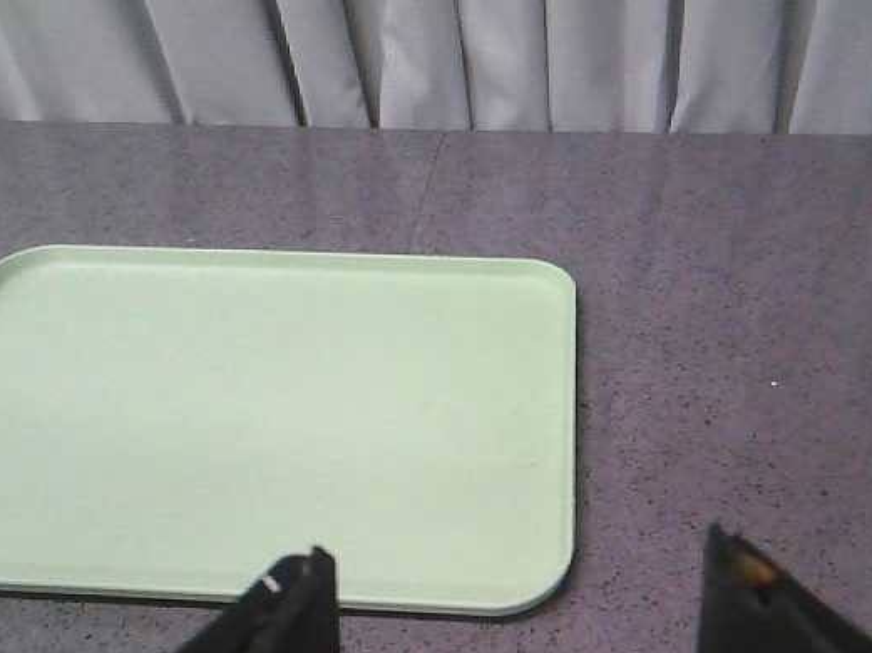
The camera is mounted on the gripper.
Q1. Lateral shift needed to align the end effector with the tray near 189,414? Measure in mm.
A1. 166 mm left

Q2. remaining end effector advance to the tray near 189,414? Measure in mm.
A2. 300 mm

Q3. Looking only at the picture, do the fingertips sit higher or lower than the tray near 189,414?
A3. lower

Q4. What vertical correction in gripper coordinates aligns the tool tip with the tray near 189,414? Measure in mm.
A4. 97 mm down

